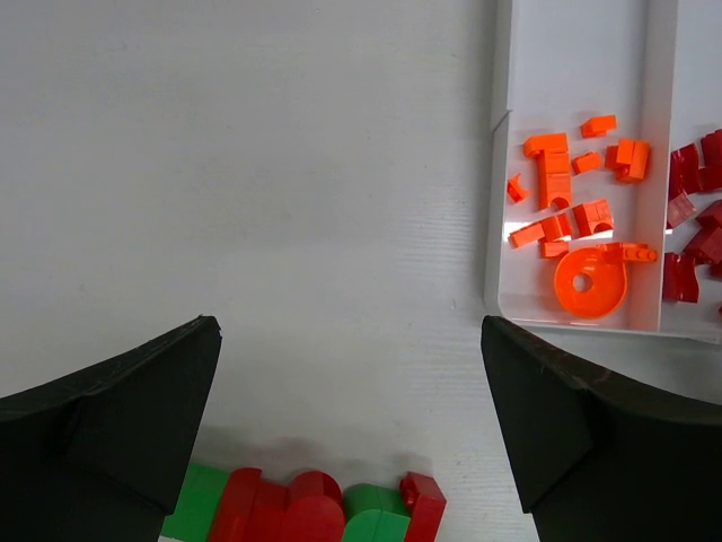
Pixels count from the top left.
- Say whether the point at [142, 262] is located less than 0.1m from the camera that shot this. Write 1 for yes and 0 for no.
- 0
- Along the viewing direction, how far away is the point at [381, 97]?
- In this image, the depth of the point at [381, 97] is roughly 0.312m.
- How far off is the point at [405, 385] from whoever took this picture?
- The point at [405, 385] lies at roughly 0.306m from the camera.
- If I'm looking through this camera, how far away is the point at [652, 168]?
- Judging by eye, the point at [652, 168] is 0.288m from the camera.
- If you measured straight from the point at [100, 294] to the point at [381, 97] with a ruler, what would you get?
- distance from the point at [100, 294] to the point at [381, 97] is roughly 0.243m
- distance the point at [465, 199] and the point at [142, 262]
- The distance separating the point at [465, 199] and the point at [142, 262] is roughly 0.232m.
